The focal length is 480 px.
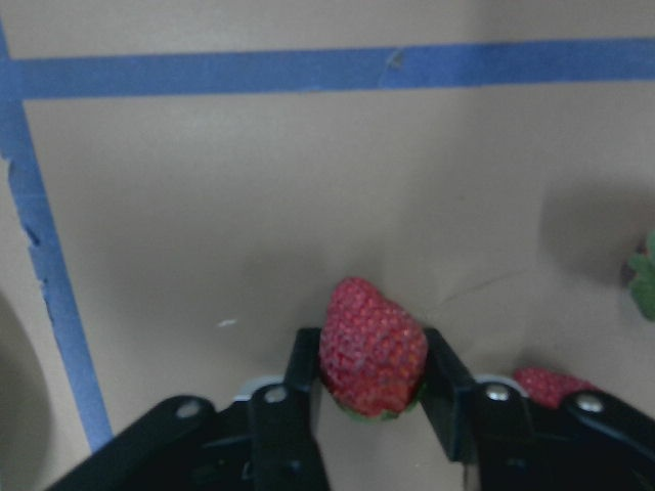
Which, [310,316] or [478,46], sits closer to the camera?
[478,46]

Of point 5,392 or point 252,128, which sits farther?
point 5,392

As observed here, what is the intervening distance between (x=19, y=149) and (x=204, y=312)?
2.61 inches

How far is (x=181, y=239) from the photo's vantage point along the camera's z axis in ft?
0.447

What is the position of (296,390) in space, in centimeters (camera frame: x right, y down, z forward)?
(-1.0, 3.6, 11.7)

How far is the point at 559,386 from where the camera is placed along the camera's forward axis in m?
0.142

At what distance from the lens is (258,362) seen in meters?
0.153

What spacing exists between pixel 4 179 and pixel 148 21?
6.0 centimetres

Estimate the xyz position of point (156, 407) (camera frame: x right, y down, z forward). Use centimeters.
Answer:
(-4.1, 3.8, 11.0)

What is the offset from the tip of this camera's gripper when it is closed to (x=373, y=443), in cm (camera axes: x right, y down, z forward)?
(0.2, 3.1, 0.7)

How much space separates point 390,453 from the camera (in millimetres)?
168

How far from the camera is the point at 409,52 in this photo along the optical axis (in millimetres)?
116

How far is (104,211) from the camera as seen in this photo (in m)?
0.133

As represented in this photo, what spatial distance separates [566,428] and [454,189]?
6.3cm

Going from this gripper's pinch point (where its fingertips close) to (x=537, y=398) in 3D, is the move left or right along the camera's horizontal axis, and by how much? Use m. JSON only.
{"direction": "right", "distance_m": 0.048}

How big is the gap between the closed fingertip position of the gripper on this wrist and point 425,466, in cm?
4.8

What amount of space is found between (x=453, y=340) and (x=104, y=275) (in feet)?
0.351

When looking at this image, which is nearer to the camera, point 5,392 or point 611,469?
point 611,469

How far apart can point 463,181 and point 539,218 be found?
0.081ft

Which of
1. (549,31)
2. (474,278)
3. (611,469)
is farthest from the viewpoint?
(474,278)

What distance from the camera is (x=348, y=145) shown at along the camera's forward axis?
125 millimetres

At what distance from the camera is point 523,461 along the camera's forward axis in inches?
3.26

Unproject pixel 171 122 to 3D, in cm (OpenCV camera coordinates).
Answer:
(-4.2, -3.1, 12.3)

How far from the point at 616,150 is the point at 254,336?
115 millimetres

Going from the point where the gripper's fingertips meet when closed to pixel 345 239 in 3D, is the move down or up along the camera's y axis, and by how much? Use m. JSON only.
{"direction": "up", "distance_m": 0.040}

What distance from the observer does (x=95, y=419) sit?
0.163 meters

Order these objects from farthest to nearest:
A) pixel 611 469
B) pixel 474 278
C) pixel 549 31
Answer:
pixel 474 278 > pixel 549 31 > pixel 611 469
